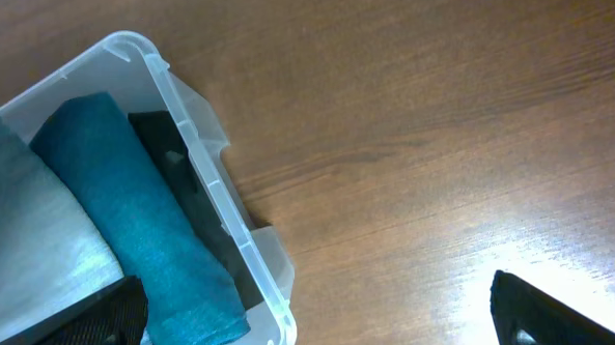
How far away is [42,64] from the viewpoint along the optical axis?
42.1cm

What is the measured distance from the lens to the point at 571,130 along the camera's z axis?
0.341 m

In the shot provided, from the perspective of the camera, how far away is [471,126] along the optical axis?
35.4 cm

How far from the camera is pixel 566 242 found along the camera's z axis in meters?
0.343

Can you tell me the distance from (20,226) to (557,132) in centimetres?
49.4

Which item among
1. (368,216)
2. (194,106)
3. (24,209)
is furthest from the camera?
(368,216)

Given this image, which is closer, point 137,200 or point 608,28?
point 137,200

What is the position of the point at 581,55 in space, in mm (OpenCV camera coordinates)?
(279, -119, 340)

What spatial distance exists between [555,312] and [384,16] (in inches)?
14.13

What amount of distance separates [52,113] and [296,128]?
0.741ft

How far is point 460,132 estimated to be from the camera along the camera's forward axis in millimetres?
356

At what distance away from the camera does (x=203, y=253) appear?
26.8 centimetres

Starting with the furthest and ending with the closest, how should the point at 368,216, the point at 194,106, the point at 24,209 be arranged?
the point at 368,216, the point at 194,106, the point at 24,209

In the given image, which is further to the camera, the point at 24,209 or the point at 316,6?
the point at 316,6

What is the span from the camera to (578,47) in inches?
13.40

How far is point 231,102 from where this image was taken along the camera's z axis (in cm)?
38.8

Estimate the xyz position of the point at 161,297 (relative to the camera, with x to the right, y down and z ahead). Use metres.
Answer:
(-0.109, 0.093, 0.249)

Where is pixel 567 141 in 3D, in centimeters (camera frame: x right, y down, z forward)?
(26.7, -3.2, 34.2)

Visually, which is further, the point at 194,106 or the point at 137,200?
the point at 194,106

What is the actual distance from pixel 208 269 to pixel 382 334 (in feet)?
0.708

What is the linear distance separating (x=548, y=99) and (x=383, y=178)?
0.610ft

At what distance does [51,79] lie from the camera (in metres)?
0.263
